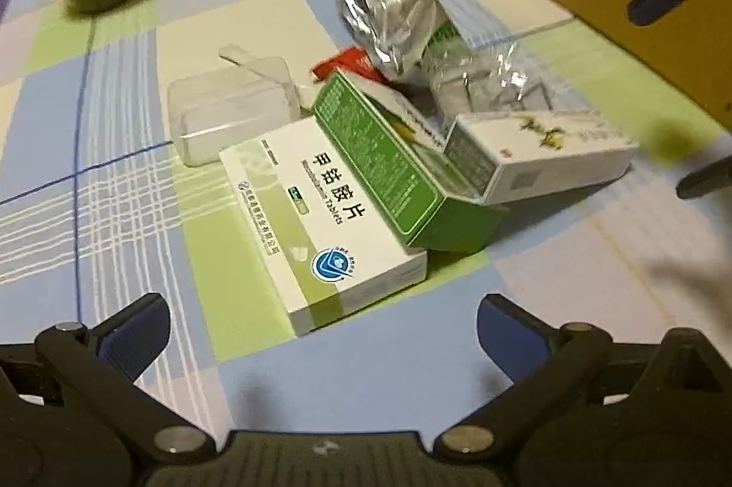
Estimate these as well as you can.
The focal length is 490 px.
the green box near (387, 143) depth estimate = 237 mm
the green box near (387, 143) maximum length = 124 mm
